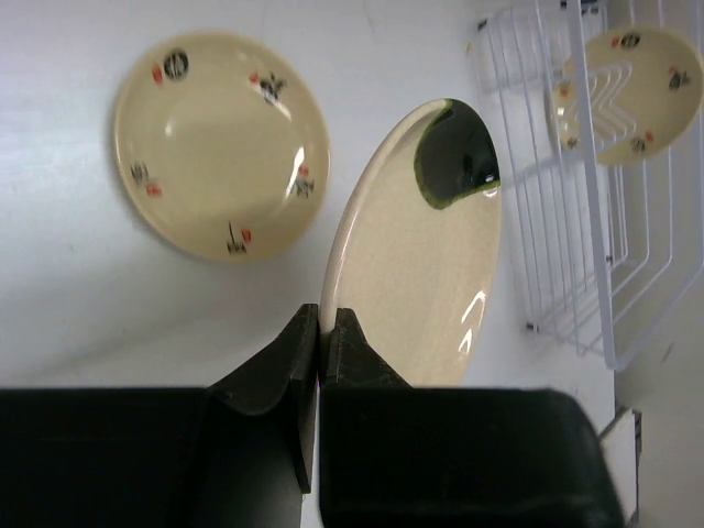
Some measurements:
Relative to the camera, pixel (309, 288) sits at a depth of 35.3 centimeters.
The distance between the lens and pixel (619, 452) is 77.3 centimeters.
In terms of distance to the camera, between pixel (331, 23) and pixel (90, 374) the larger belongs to pixel (331, 23).
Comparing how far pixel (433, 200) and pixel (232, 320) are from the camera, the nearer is pixel (433, 200).
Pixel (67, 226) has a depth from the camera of 24.9 centimeters.
